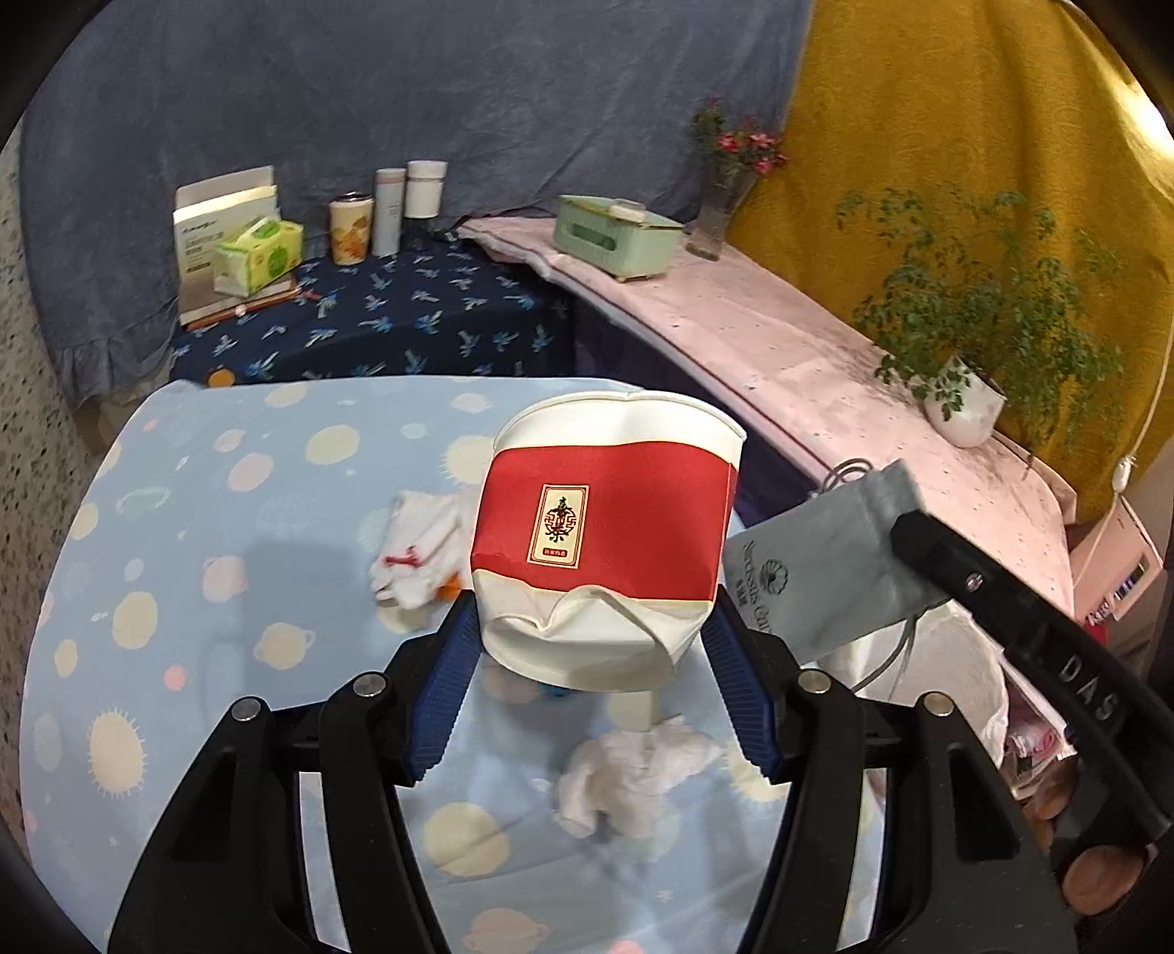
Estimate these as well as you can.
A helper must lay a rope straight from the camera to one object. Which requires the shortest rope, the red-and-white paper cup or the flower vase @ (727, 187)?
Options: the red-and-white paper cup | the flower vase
the red-and-white paper cup
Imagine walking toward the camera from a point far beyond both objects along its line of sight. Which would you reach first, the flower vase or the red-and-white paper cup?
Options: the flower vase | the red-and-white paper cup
the flower vase
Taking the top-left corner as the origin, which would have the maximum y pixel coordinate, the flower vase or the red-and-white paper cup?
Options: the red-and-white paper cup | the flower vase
the red-and-white paper cup
